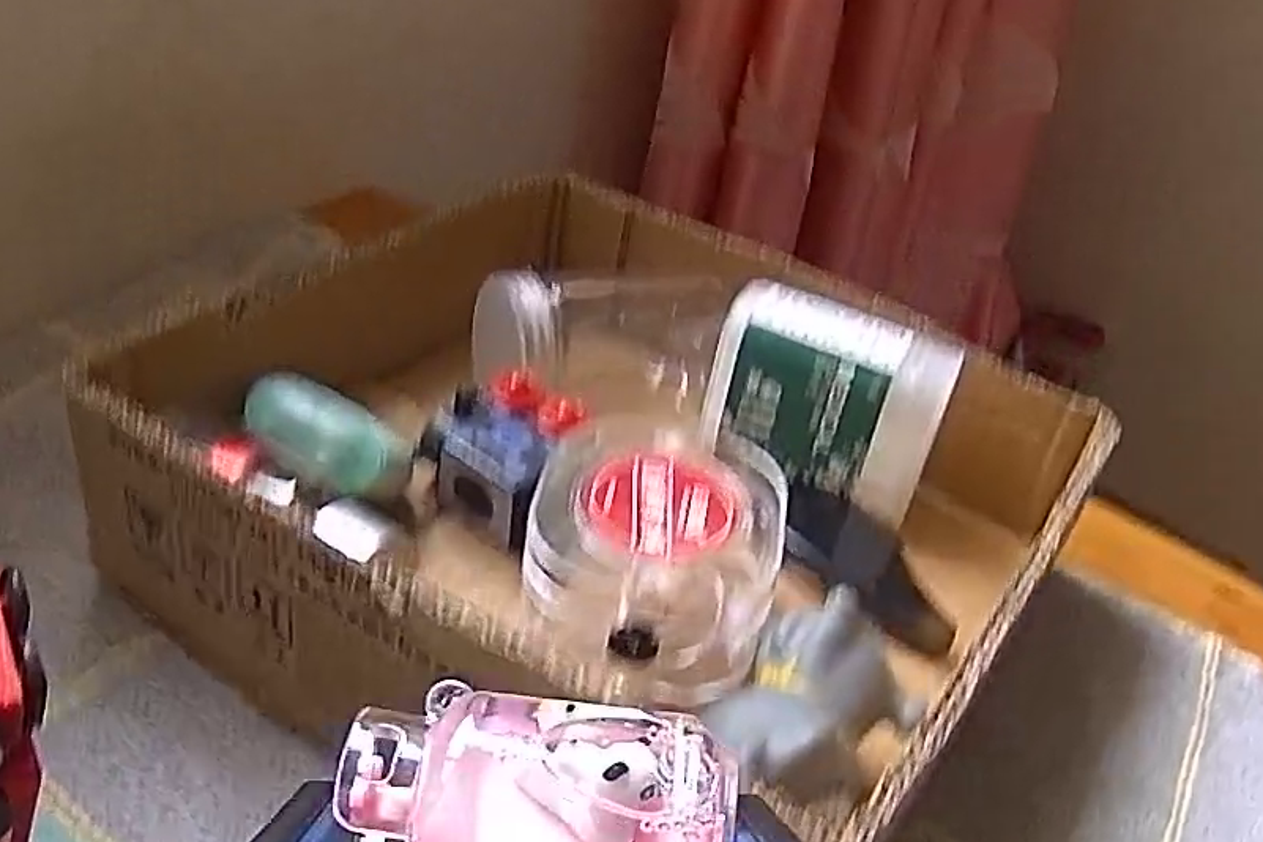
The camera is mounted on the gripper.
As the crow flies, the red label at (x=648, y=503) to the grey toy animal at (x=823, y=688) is 3.1 inches.
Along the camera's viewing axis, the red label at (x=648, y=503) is 13.5 inches out.
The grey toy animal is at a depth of 11.7 inches.
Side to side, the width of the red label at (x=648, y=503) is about 1.9 inches.
